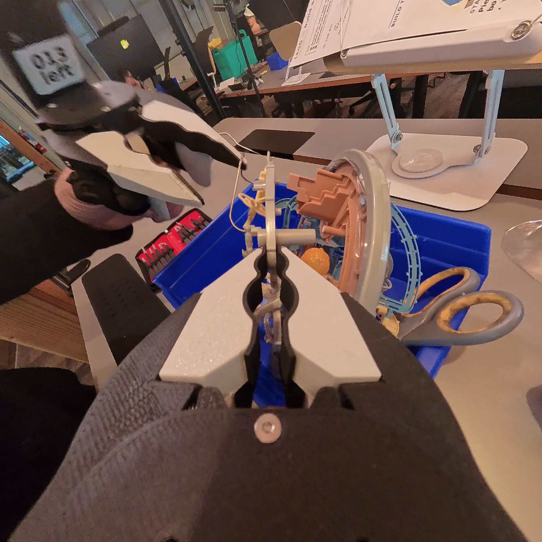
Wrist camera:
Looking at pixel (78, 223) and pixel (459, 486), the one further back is pixel (78, 223).
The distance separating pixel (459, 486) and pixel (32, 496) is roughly thirty-one centimetres.
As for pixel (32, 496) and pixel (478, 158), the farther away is pixel (478, 158).
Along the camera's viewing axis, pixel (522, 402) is nineteen centimetres out.
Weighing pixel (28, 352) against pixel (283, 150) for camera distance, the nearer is pixel (283, 150).
